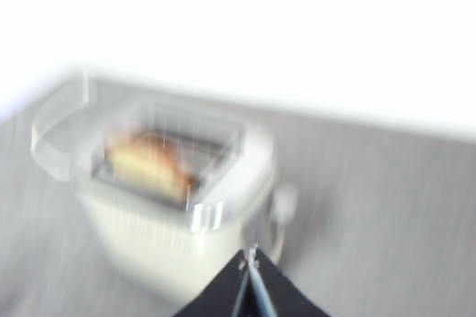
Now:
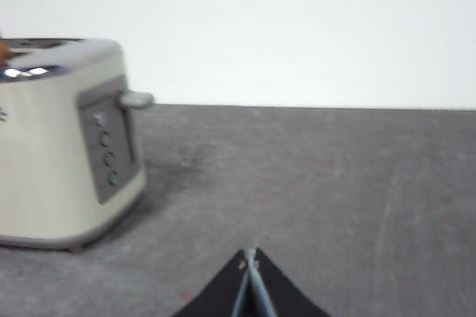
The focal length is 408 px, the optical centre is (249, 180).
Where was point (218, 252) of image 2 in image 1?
out of view
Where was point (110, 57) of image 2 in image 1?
[265, 183]
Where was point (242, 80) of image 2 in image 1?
[377, 103]
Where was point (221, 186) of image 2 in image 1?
[344, 252]
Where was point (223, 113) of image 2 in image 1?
[353, 135]
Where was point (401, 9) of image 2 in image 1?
out of view
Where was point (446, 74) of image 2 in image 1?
out of view
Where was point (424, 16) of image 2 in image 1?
out of view
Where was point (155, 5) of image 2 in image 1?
[298, 28]
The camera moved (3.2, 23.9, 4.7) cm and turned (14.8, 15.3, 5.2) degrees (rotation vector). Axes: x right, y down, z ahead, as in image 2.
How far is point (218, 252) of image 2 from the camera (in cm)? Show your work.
Match in image 1: out of view, so can't triangulate
Depth ~ 39.0 cm
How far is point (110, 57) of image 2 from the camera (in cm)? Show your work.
Match in image 1: (265, 183)
Lens distortion: small
With the camera's turn undone = (265, 183) rotated by (-14.8, -15.3, -5.2) degrees = (158, 297)
Shift in y = 297 - 57 = 240 px
Pixels from centre = 297 - 180 = 117 px
Depth = (focal length * move down - pixels from centre * move ahead) / shift = (408 * 23.9 - 117 * 4.7) / 240 = (9751.2 - 549.9) / 240 = 9201.3 / 240 = 38.3 cm
